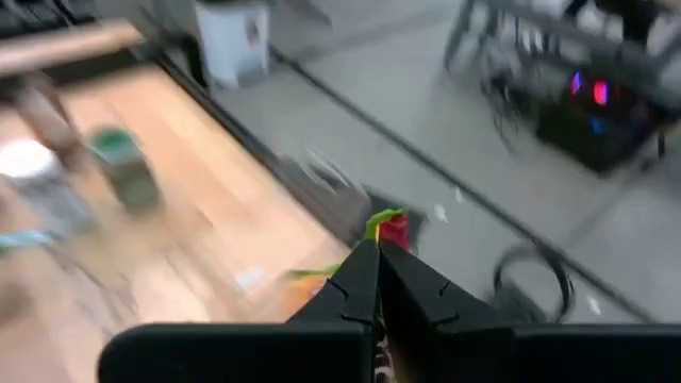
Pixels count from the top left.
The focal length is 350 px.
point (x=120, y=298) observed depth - 37.2 cm.
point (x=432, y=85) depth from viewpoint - 233.1 cm.
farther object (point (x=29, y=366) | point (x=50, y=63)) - Point (x=50, y=63).
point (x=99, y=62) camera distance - 61.6 cm.
